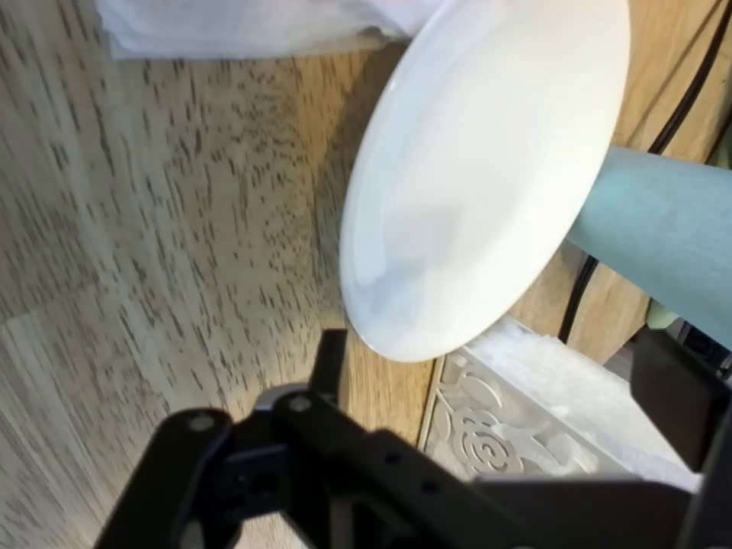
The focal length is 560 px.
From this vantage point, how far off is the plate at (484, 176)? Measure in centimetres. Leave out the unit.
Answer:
23
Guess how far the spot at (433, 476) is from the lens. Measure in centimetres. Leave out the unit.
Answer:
9
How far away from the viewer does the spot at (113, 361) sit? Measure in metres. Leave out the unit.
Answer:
0.16
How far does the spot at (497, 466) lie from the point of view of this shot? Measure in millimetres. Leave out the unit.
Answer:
282
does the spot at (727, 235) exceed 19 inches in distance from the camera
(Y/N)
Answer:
N
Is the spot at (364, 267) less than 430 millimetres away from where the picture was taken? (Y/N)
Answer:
Y
